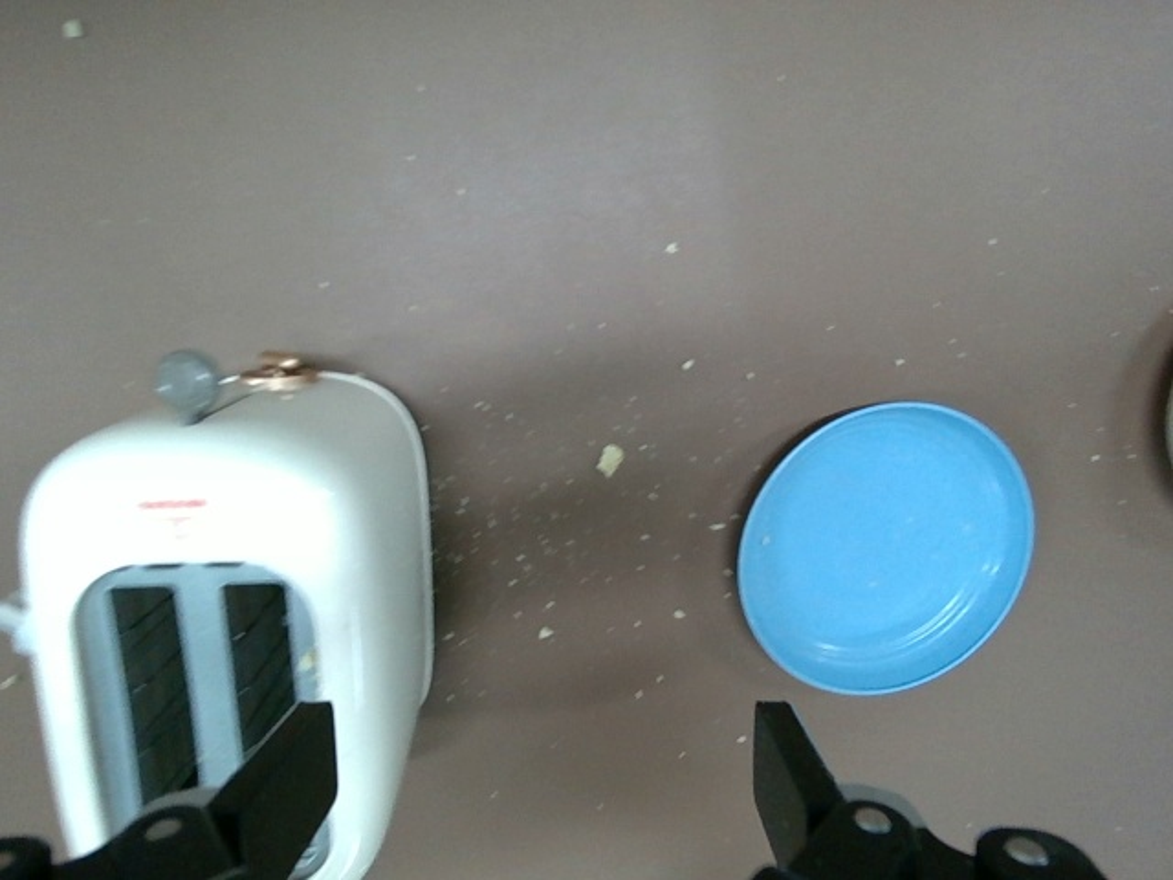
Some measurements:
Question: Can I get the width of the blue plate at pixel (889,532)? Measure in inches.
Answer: 7.9

